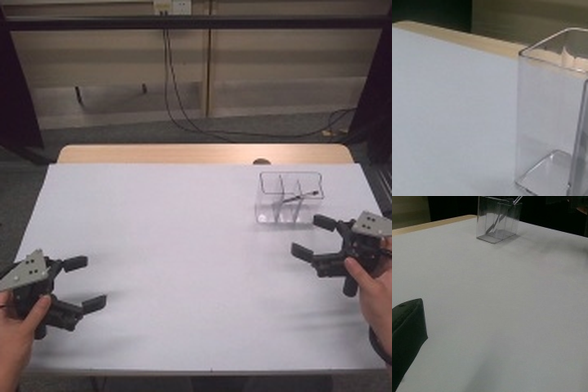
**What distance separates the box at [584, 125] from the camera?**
Approx. 19.2 cm.

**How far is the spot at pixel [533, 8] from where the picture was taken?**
Approx. 167.5 cm.

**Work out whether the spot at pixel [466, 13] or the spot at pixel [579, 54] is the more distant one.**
The spot at pixel [466, 13].

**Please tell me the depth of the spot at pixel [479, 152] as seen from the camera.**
Approx. 28.2 cm.

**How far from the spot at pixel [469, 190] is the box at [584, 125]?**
Approx. 9.5 cm.

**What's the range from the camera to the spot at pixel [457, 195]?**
Approx. 23.6 cm.

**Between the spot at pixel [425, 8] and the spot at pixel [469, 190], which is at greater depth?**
The spot at pixel [425, 8].

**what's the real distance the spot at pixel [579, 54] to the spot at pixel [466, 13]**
Approx. 127.5 cm.

